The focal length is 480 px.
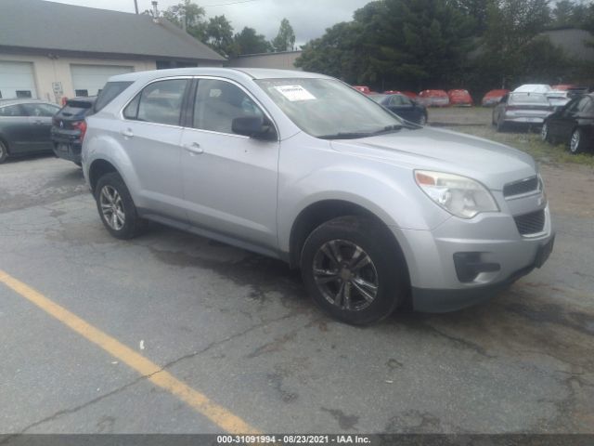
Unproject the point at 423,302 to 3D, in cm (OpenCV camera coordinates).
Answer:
(82, 52, 314)

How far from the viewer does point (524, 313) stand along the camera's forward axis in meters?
3.71

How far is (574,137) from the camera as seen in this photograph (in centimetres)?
1070

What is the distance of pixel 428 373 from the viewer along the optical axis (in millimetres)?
2984

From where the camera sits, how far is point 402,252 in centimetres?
314

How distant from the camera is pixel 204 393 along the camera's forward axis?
2.84 meters

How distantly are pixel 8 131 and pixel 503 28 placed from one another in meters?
36.9

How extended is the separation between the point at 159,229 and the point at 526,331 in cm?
428

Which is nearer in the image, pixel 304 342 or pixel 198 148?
pixel 304 342

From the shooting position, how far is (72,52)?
72.5ft

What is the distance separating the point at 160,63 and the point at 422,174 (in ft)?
90.4

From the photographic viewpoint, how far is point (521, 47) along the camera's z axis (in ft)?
122

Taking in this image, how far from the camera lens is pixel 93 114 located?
219 inches

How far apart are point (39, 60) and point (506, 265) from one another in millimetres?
23132

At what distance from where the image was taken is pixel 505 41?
124ft

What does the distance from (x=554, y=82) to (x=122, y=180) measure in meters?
38.7

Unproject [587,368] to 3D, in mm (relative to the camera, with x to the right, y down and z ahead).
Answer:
(1793, 898, 2992)

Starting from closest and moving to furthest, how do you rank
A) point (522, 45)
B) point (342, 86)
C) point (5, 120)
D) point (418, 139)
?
1. point (418, 139)
2. point (342, 86)
3. point (5, 120)
4. point (522, 45)

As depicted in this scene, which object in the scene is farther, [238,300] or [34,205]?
[34,205]

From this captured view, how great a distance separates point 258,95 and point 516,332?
267 centimetres

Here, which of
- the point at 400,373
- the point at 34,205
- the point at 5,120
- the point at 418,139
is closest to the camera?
the point at 400,373

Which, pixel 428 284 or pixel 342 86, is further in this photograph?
pixel 342 86

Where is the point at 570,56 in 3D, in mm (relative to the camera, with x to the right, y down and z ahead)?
(20388, -12427, 36094)
